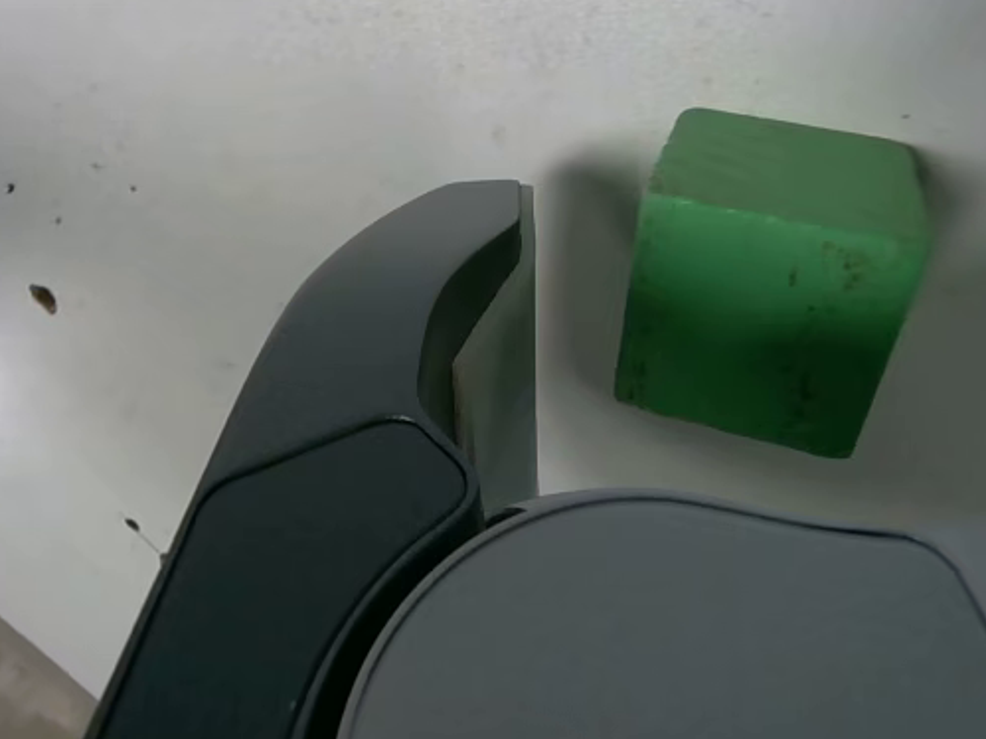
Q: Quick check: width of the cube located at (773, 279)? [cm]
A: Looks like 3.6cm.
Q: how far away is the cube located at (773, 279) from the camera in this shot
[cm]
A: Roughly 10.3cm from the viewpoint.
